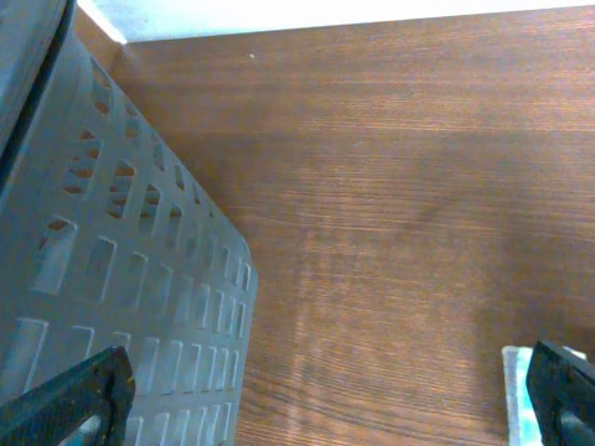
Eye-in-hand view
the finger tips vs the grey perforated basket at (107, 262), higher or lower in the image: lower
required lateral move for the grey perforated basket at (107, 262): left
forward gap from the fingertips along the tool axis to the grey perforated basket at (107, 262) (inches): 2.8
